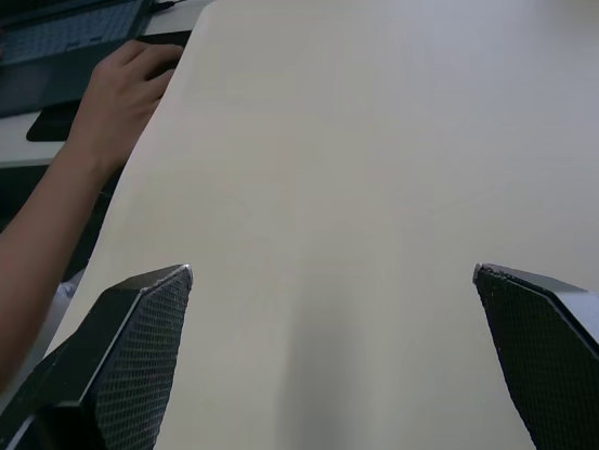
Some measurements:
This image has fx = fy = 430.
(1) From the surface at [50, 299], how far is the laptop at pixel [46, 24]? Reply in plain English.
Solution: Going straight from the surface at [50, 299] to the laptop at pixel [46, 24] covers 0.532 m.
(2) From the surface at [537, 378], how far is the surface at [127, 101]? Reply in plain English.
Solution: Going straight from the surface at [537, 378] to the surface at [127, 101] covers 0.372 m.
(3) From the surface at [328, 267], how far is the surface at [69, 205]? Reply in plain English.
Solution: Going straight from the surface at [328, 267] to the surface at [69, 205] covers 0.257 m.
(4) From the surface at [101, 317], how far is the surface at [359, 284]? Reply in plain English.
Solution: Going straight from the surface at [101, 317] to the surface at [359, 284] covers 0.115 m.
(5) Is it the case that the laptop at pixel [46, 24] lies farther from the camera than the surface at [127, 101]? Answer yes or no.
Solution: Yes.
